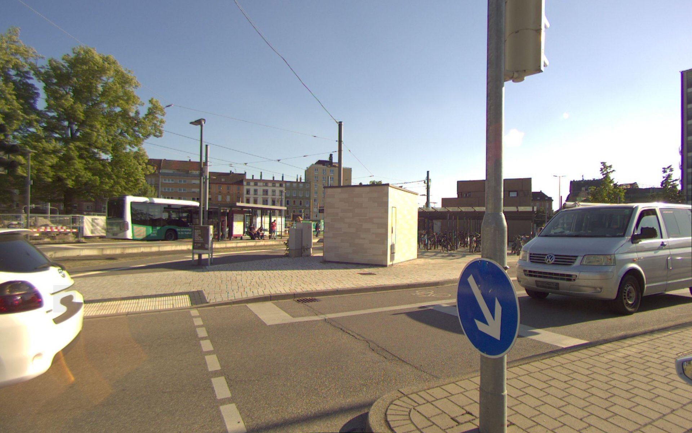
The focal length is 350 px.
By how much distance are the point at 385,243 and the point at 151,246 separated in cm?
1438

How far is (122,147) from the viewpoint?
131 feet

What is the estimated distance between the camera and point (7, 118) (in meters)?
33.2

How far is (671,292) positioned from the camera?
7894mm

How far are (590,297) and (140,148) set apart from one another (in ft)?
174

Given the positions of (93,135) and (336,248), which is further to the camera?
(93,135)

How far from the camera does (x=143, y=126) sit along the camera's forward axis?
142 feet

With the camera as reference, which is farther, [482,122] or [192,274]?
[192,274]

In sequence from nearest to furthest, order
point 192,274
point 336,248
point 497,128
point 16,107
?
point 497,128, point 192,274, point 336,248, point 16,107

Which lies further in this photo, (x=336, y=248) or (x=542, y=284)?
(x=336, y=248)

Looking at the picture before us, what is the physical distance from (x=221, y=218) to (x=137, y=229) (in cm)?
605

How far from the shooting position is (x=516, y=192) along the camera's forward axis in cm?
4510

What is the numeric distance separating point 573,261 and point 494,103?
212 inches

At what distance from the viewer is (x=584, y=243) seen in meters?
6.46

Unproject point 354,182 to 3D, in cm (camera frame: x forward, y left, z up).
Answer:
(1336, -20, 133)

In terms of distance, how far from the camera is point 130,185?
1649 inches

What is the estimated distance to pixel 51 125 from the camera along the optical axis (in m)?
42.2

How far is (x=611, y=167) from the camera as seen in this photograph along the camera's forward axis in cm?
2425

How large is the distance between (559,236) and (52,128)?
53.9 m

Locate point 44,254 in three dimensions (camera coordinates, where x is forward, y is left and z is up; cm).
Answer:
(299, 257, -29)

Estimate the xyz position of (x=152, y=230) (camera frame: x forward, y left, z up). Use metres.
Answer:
(25.36, 14.04, -0.79)

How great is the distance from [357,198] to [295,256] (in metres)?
3.46

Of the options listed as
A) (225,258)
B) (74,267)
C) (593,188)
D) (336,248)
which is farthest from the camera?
(593,188)
